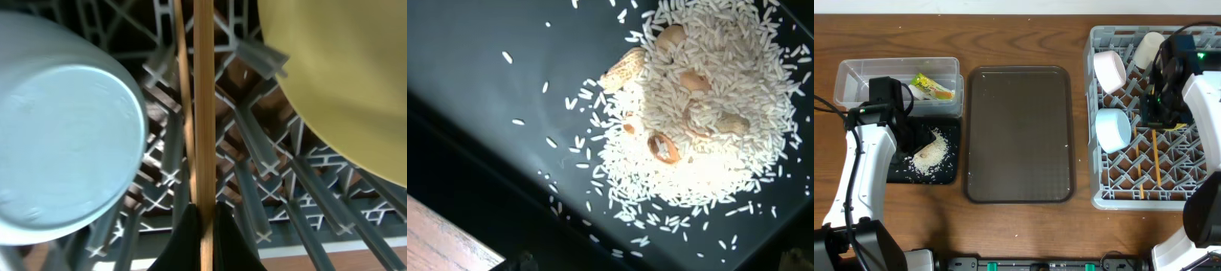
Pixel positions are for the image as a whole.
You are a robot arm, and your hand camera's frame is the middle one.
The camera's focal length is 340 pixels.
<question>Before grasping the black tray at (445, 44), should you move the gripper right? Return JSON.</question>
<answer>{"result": false}</answer>
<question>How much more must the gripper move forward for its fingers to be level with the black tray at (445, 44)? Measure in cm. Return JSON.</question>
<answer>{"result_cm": 10.4}</answer>
